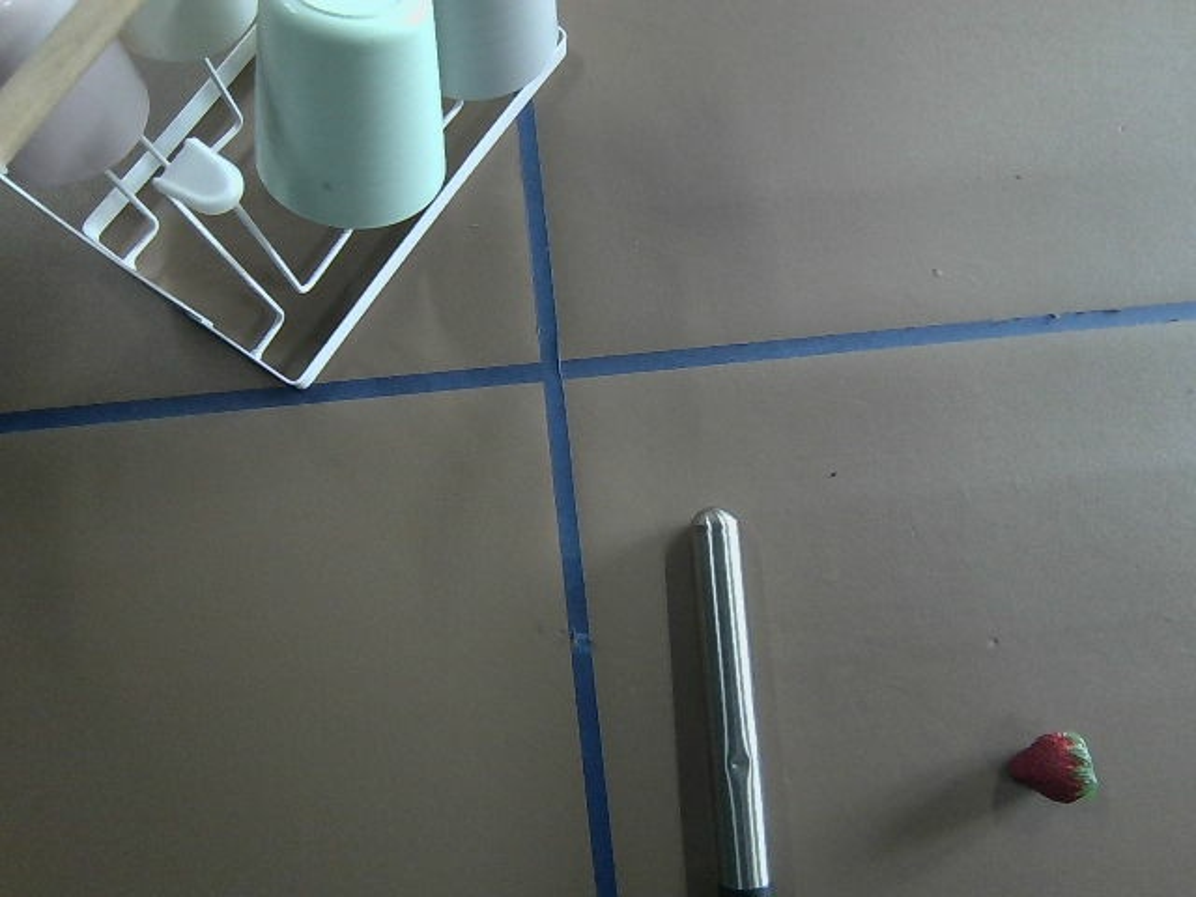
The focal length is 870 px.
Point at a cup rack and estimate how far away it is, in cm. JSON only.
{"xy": [337, 281], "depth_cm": 43.2}
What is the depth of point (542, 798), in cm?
41.0
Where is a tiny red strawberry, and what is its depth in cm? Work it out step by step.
Pixel: (1056, 767)
Opposite edges: (1013, 780), (1093, 760)
Size in the image = √((1093 − 1013)² + (780 − 760)²) = 82 px
Actual size ≈ 3.7 cm
Depth = focal length × actual size / size in the image = 870 × 3.7 / 82 = 39.3 cm
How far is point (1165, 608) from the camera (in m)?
0.440
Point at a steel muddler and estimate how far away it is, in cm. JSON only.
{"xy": [729, 711], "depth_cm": 40.6}
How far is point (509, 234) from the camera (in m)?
0.442
